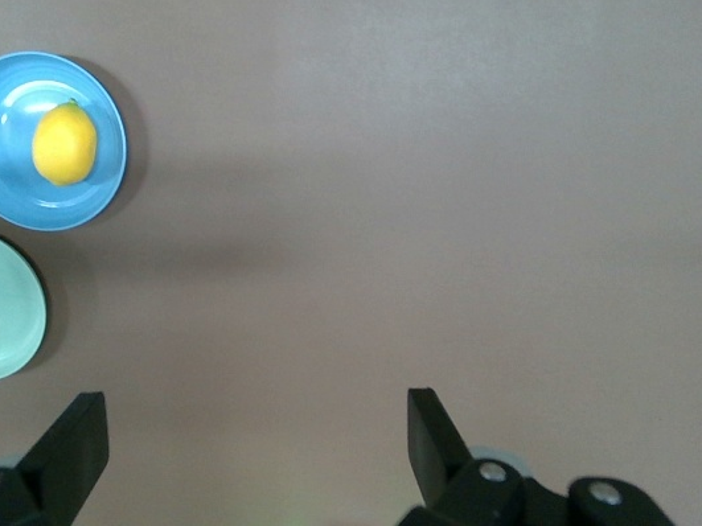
The lemon at (65, 136) is roughly 69 millimetres across.
The camera sees the blue plate at (3, 103) at a depth of 572 millimetres.
The range from the camera to the lemon at (65, 136) is 522 millimetres.
